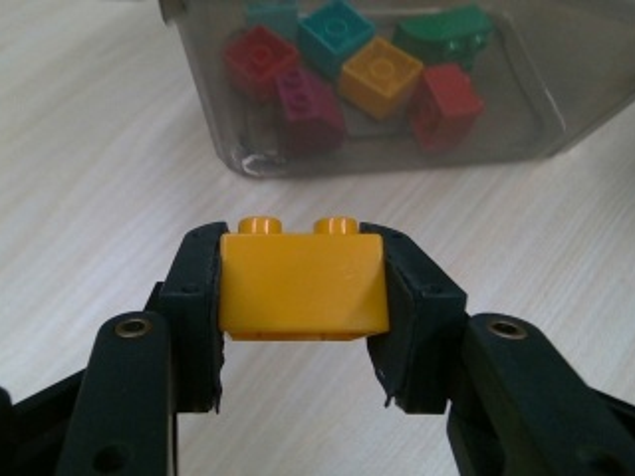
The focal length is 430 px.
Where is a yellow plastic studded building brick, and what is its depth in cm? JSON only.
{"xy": [300, 280], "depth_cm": 9.0}
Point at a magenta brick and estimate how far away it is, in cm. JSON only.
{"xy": [312, 129], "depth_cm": 18.8}
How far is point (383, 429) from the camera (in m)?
0.180
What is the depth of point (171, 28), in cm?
28.7
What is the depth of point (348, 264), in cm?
9.0
